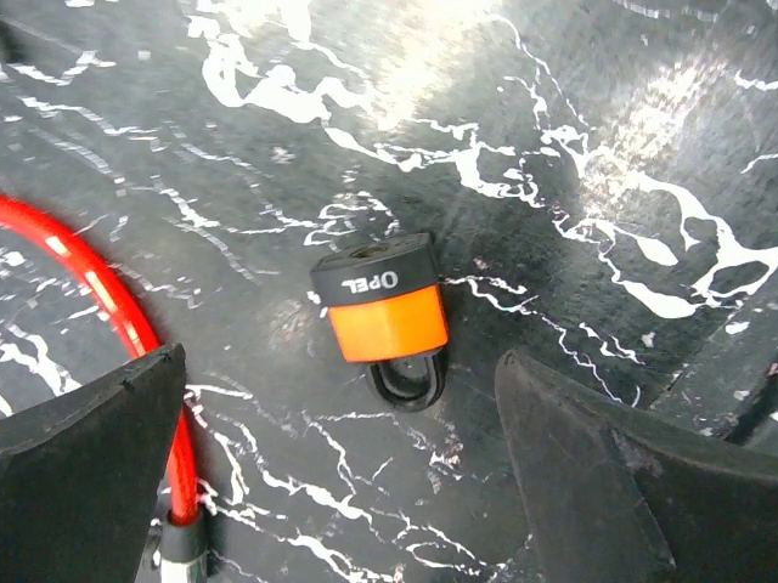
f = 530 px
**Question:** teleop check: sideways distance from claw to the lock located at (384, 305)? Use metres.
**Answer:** 0.016m to the right

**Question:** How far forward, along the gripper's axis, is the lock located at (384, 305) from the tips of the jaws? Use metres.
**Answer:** 0.038m

